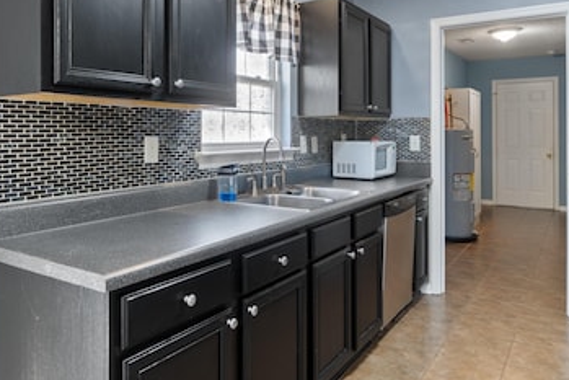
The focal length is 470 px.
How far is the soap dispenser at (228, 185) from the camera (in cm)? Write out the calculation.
Endpoints: (227, 165), (227, 202)
Real size ≈ 19.5 cm
Apparent size = 202 − 165 = 37 px
Distance from the camera = focal length × real size ÷ apparent size = 470 × 19.5 ÷ 37 = 247.7 cm
